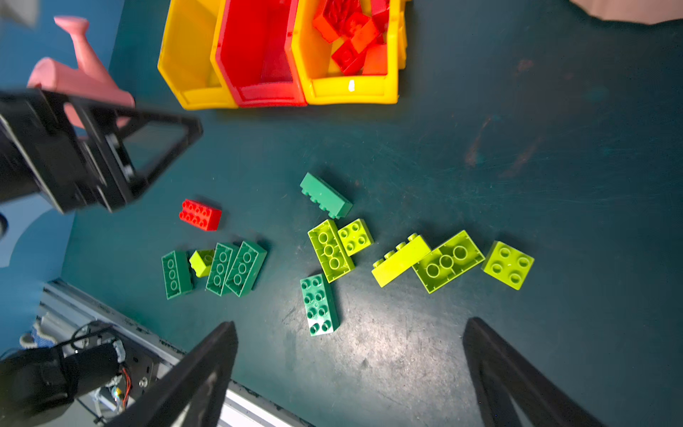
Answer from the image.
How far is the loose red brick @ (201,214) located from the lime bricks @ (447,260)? 35.5 centimeters
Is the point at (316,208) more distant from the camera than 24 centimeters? yes
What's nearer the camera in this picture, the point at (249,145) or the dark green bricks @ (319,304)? the dark green bricks @ (319,304)
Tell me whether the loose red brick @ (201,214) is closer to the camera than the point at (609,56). no
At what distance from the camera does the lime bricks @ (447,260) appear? 25.4 centimeters
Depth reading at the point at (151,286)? 42.7 centimeters
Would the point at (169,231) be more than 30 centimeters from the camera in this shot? yes
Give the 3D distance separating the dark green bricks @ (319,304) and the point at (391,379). 11.2 centimeters
